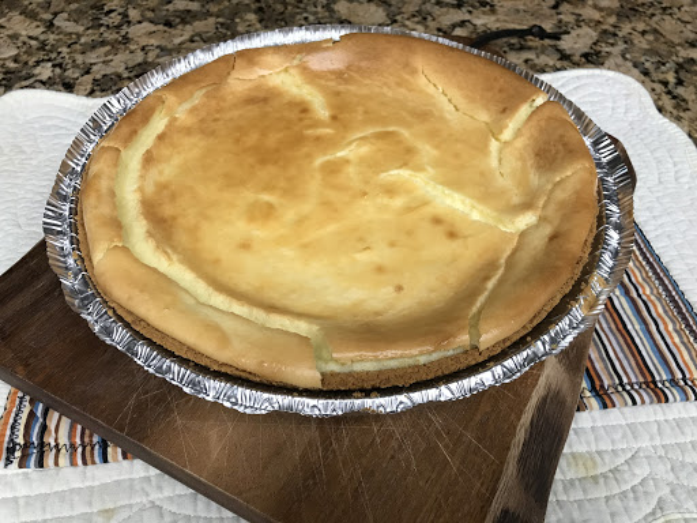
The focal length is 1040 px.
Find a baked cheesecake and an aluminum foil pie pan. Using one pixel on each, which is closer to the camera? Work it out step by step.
Baked cheesecake: at (341, 210), depth ≈ 41.4 cm
Aluminum foil pie pan: at (338, 402), depth ≈ 36.6 cm
Depths: 36.6 < 41.4
Closer to the camera: aluminum foil pie pan
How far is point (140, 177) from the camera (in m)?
0.427
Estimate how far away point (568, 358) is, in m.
0.420
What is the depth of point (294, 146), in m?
0.440
